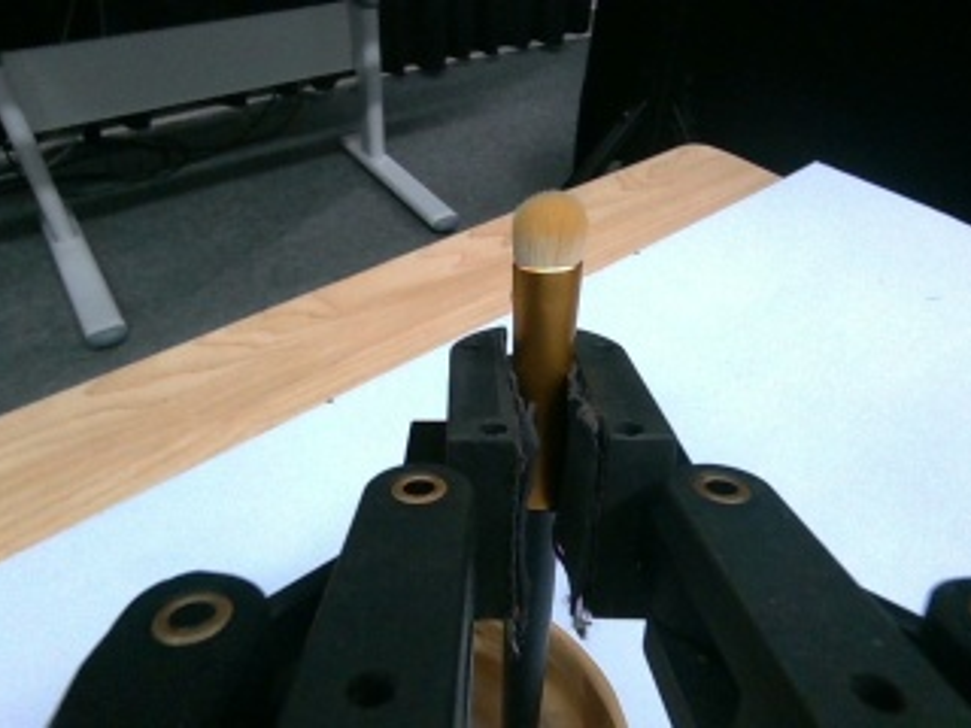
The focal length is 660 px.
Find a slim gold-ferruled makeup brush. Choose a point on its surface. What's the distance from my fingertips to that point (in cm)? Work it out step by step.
Where the fingertips would meet: pixel (526, 408), depth ≈ 11.4 cm
Slim gold-ferruled makeup brush: pixel (547, 232), depth ≈ 8.9 cm
Ahead = object depth - fingertip depth = 8.9 - 11.4 = -2.5 cm
Right of the fingertips ≈ 0.1 cm
Down from the fingertips ≈ -2.5 cm
Total distance = sqrt(ahead^2 + right^2 + down^2) = sqrt((-2.5)^2 + 0.1^2 + (-2.5)^2) = 3.5 cm
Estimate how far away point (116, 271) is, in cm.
139.5
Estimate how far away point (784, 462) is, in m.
0.273
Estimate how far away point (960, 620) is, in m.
0.057
